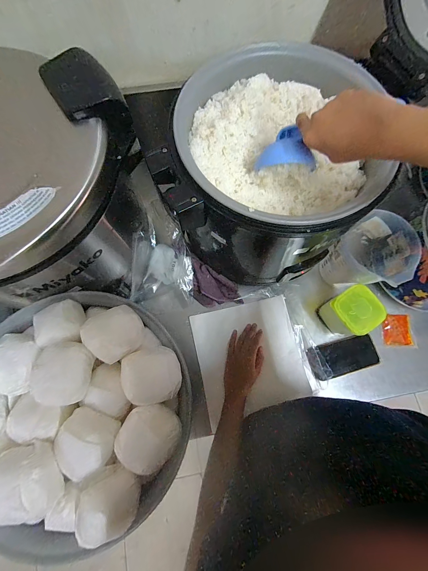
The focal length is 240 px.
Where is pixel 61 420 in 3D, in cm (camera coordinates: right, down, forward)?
(-21.1, 18.6, 33.7)

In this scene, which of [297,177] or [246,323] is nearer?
[297,177]

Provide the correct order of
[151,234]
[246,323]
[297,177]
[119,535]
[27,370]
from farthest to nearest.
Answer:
[246,323], [151,234], [297,177], [27,370], [119,535]

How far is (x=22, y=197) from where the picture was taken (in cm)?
30.1

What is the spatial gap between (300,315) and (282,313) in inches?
1.71

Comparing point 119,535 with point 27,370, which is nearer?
point 119,535

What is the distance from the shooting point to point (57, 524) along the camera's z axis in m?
0.31

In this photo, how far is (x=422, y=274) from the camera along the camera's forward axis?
0.50 metres

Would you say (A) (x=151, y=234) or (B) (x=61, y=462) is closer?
(B) (x=61, y=462)

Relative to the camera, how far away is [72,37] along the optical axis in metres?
0.44

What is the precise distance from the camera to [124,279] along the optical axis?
0.52 metres

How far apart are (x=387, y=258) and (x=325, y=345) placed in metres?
0.25

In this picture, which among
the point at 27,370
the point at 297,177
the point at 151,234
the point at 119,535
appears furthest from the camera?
the point at 151,234

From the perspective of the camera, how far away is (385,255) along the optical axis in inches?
22.24

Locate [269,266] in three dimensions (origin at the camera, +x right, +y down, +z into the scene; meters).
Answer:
(0.139, -0.047, 0.614)

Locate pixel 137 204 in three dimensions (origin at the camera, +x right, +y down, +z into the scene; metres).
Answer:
(-0.148, -0.155, 0.471)

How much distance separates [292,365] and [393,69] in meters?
0.58

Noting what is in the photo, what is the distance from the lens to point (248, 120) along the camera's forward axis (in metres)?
0.42

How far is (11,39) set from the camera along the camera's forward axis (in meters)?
0.44

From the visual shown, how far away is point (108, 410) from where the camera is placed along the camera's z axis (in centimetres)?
35.2

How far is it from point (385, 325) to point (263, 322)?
0.31 metres

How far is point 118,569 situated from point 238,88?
5.587 feet

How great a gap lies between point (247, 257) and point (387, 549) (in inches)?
19.61
